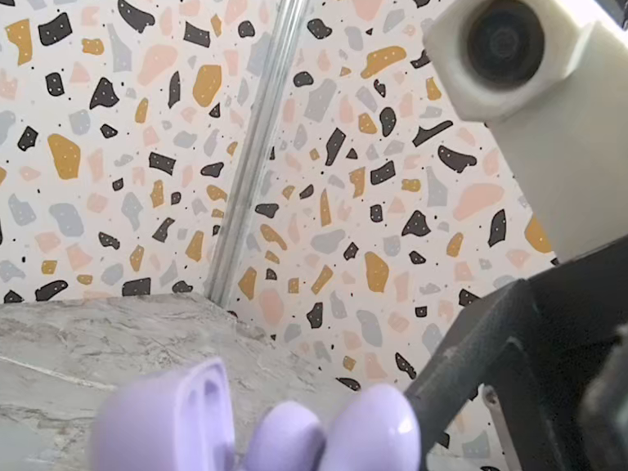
Prompt: Find the real distance, not the image one, between the spot at 270,271 and the spot at 217,348. (Unit: centimetres) Roughly is fine. Number only.
Response: 23

Prompt: Which is further off, the spot at 270,271 or the spot at 612,197?
Response: spot at 270,271

Prompt: Tell me the distance from the viewpoint to the spot at 311,73. (Unit: centimetres) Roughly is fine. Number only.
Response: 94

Prompt: Less than 8 cm between the lens and the spot at 625,65?
Response: nope

Prompt: How far is the spot at 612,197 from the spot at 38,213 in centimetres? Roughly is fine. Number only.
Response: 71

